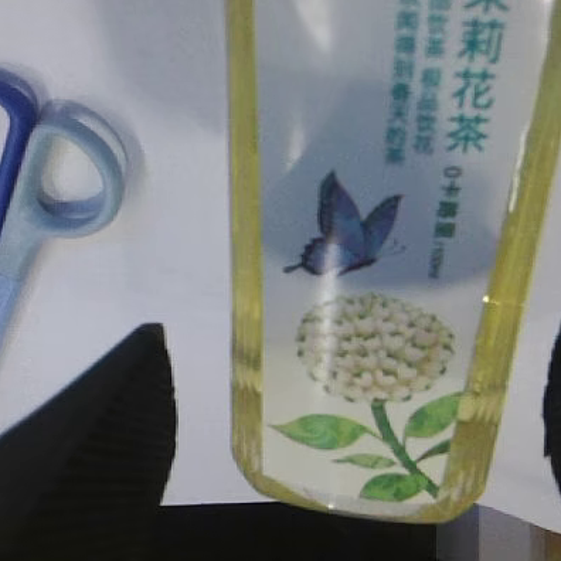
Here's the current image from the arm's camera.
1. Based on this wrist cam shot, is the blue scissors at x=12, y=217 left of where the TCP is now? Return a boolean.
true
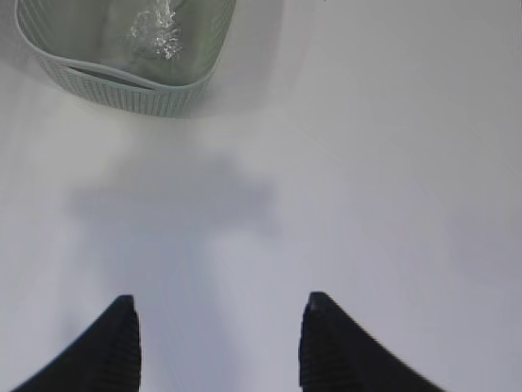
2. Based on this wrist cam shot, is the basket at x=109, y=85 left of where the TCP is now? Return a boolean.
true
